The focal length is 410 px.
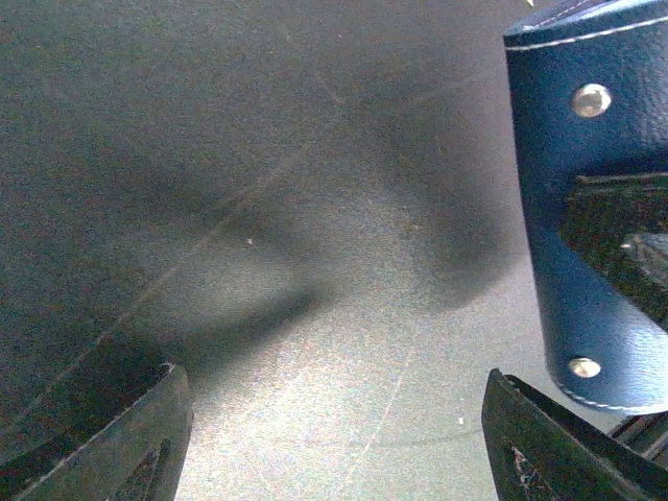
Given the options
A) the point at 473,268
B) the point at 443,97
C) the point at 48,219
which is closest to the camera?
the point at 48,219

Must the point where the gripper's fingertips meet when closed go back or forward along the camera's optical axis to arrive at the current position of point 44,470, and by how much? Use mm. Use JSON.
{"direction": "back", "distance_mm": 42}

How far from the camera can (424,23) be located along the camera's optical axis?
124 mm

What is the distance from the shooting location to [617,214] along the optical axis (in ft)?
0.280

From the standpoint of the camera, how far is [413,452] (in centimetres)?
15.0

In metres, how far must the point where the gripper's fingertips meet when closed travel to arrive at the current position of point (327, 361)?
0.026

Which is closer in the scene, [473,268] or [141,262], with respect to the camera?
[141,262]

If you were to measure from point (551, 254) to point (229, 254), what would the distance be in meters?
0.081

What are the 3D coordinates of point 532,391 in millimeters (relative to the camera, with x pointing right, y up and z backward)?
(39, -27, -79)

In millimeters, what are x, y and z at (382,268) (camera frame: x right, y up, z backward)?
(15, -5, -129)

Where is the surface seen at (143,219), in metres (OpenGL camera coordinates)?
(-0.042, 0.007, -0.088)

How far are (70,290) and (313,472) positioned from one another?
3.43 inches

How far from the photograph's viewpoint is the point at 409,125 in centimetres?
12.7

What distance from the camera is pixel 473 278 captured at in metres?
0.154

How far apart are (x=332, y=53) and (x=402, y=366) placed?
0.100 metres

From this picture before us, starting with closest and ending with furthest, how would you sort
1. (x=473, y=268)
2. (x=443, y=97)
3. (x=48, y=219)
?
1. (x=48, y=219)
2. (x=443, y=97)
3. (x=473, y=268)

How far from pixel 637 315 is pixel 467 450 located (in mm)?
99

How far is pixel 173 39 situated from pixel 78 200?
1.55 inches

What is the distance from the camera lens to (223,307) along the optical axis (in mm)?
102

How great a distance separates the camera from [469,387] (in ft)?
0.535

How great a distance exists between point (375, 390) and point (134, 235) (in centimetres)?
8.8

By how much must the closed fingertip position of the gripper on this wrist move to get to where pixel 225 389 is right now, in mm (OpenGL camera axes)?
(-29, -2, -9)

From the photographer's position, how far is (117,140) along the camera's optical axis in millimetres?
84

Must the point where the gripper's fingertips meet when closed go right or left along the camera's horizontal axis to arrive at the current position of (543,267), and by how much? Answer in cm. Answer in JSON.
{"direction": "right", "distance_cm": 5.5}

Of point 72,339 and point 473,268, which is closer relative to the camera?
point 72,339

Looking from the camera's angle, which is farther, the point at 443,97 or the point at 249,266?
the point at 443,97

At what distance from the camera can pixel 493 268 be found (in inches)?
6.33
